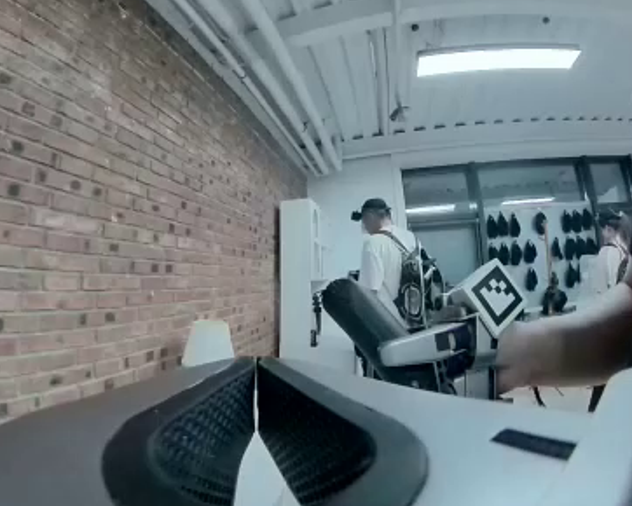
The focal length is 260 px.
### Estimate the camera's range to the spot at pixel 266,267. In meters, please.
2.006

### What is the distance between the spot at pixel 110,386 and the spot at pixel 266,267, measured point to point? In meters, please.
1.400

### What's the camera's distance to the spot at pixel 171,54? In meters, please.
0.948

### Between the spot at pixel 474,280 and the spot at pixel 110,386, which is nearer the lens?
spot at pixel 474,280

